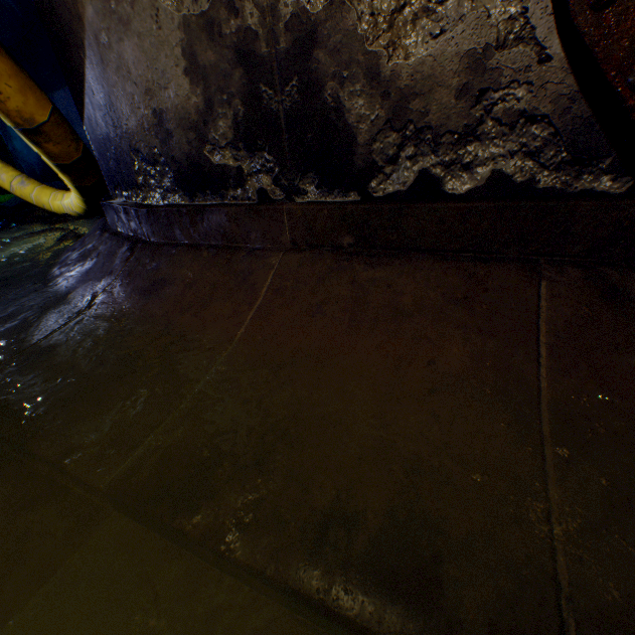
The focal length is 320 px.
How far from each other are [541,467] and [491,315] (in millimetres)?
579

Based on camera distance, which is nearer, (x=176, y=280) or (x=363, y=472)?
(x=363, y=472)

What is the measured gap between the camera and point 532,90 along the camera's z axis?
1235 millimetres

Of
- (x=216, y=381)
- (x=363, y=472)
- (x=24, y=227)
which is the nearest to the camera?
(x=363, y=472)

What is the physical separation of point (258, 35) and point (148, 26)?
69 cm

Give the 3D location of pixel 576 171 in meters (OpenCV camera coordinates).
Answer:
(1.04, -0.59, 1.30)

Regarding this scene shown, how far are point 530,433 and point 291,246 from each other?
1449 mm

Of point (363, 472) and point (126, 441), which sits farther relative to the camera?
point (126, 441)

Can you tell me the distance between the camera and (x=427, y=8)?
1.25m

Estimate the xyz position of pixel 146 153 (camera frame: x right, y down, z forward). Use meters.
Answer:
(-1.15, -1.10, 2.15)

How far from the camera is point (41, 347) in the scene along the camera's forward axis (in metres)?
1.81

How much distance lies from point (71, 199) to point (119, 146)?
3.25 meters

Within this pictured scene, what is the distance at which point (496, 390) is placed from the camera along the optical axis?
43.6 inches

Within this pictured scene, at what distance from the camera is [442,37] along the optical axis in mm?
1268

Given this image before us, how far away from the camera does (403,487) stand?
917mm

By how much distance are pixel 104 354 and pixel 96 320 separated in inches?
16.2

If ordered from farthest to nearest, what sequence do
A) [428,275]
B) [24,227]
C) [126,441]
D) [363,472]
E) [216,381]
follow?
1. [24,227]
2. [428,275]
3. [216,381]
4. [126,441]
5. [363,472]

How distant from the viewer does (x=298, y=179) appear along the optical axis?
1802 millimetres

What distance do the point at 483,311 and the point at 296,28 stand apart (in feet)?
4.93

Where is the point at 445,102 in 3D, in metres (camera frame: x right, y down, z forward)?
(0.54, -0.91, 1.36)

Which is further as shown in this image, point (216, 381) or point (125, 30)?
point (125, 30)

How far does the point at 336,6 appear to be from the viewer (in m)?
1.36

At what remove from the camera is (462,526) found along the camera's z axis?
82cm
